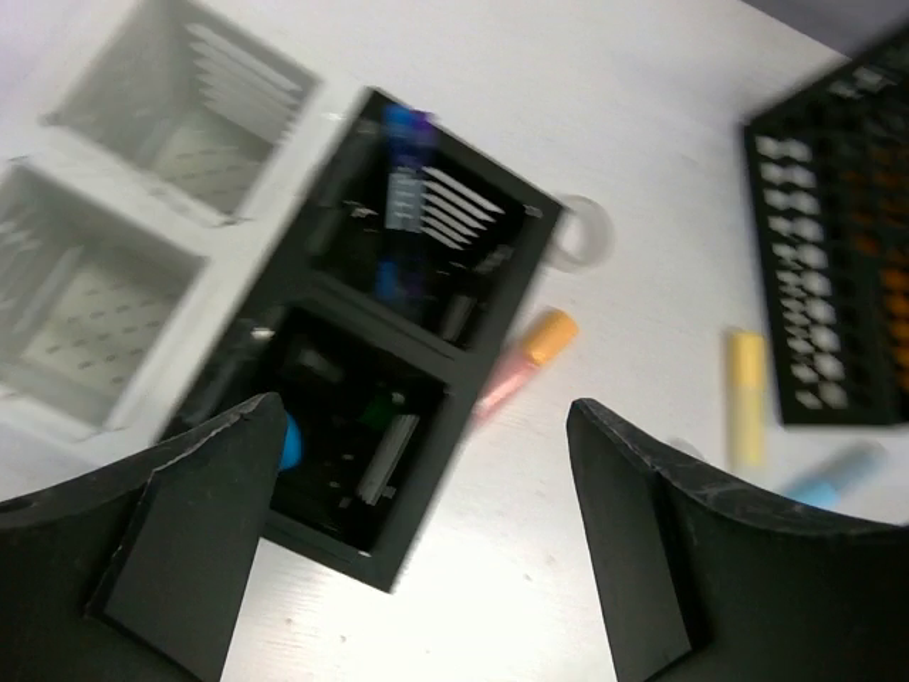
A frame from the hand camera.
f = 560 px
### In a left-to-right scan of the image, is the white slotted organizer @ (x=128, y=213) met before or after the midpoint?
before

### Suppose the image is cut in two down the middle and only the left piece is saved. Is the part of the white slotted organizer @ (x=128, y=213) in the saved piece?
yes

